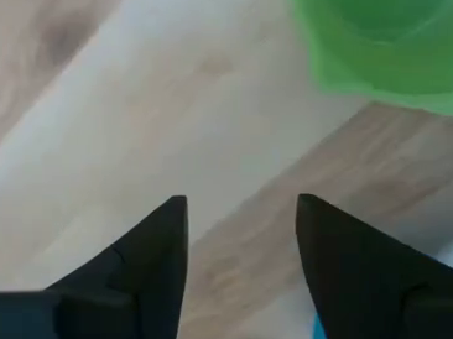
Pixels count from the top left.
Measured from the fingertips, the green cup @ (446, 1) is 0.099m away.
